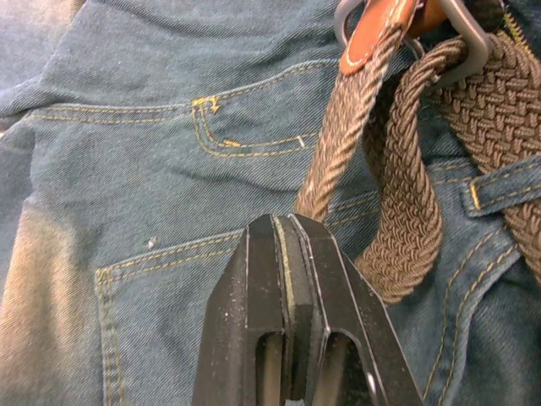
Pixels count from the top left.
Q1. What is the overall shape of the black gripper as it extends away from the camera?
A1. It tapers towards a narrow, blunt tip.

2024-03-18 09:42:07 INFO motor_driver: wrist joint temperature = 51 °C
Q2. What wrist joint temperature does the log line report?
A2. 51 °C

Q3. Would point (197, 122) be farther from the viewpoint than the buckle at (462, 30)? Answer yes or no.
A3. yes

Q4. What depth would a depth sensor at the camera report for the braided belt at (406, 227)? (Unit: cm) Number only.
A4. 11.0

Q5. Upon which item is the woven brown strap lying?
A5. On the denim garment

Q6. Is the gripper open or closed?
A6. The gripper is closed.

